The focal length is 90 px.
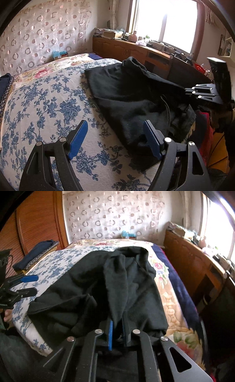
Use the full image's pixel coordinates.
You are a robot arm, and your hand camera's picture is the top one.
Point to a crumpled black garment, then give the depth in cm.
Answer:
(129, 94), 24.2 cm

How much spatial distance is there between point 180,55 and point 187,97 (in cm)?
135.1

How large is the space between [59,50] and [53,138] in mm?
2079

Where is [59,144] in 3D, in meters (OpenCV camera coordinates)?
(-0.049, 0.039, 0.062)

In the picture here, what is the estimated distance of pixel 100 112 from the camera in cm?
20.1

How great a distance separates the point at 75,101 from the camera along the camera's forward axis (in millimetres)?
217

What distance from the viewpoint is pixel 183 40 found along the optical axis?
1.024 metres

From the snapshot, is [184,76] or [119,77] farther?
[184,76]

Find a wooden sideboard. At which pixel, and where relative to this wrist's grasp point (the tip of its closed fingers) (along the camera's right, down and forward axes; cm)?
[132,50], offset (28.2, -85.2, 121.8)

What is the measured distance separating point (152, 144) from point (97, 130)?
4.61 inches

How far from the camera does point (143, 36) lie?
1456 mm

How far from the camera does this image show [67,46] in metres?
1.566

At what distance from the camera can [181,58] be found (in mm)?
1046

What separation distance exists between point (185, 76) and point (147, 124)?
2.731 ft

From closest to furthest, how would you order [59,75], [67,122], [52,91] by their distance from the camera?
[67,122]
[52,91]
[59,75]

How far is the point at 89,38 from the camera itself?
5.889 ft

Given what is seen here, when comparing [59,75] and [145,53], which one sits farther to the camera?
[145,53]

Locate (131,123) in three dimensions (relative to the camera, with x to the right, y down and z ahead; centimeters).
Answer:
(2.9, 4.6, 16.5)

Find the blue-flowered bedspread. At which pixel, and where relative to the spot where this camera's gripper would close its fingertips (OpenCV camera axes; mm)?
(44, 106), offset (-186, -17, 55)

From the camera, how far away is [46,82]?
260 millimetres
